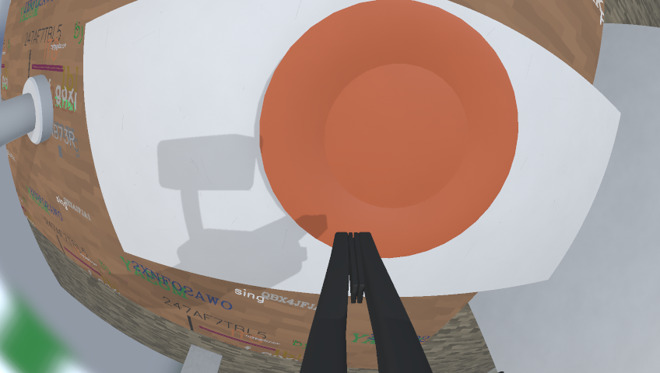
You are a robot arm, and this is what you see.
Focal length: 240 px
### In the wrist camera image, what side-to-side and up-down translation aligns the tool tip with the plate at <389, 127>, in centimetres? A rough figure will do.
You'd go 3 cm right and 5 cm up.

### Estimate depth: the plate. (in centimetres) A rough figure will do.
Close to 15 cm.

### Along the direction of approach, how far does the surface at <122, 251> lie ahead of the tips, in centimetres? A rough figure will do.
Close to 6 cm.

